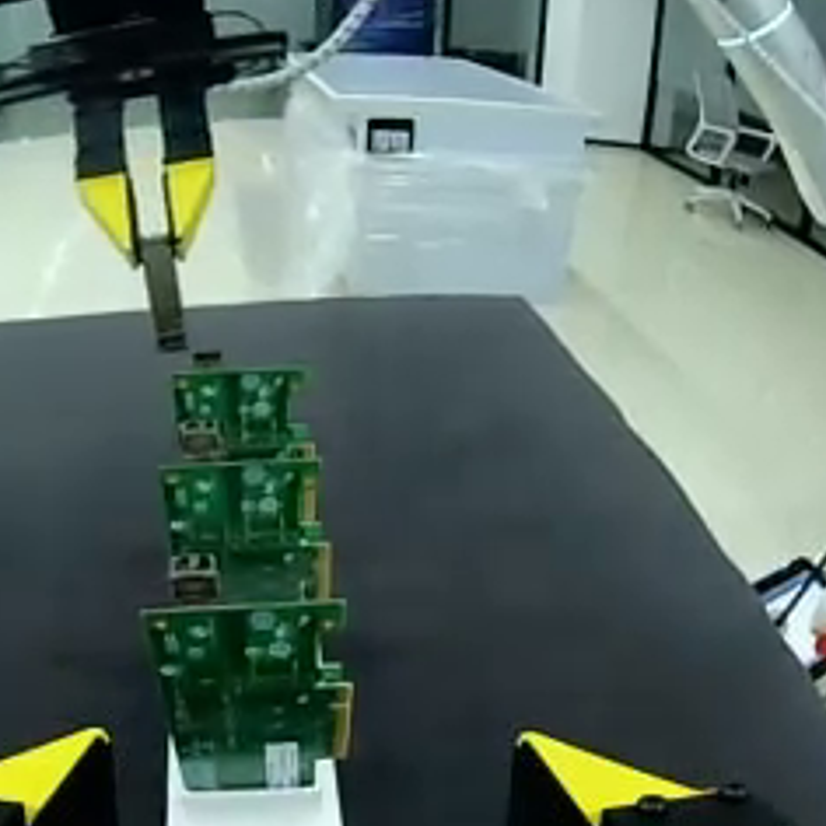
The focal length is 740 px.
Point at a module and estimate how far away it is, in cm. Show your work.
Pixel: (260, 701)
Endpoints: (166, 700), (352, 690)
Apparent size = √((352 - 166)² + (700 - 690)²) = 186 px
Actual size ≈ 6.7 cm
Distance = focal length × actual size / apparent size = 740 × 6.7 / 186 = 26.7 cm
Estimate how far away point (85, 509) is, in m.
0.50
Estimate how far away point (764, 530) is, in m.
1.76
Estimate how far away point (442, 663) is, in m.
0.40
